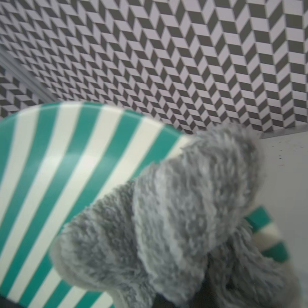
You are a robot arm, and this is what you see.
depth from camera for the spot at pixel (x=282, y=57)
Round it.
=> 30 centimeters.
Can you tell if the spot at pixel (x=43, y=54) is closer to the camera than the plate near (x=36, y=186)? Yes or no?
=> No.
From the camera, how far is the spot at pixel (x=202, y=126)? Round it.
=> 49 centimeters.
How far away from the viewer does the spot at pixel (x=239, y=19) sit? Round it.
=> 28 centimeters.
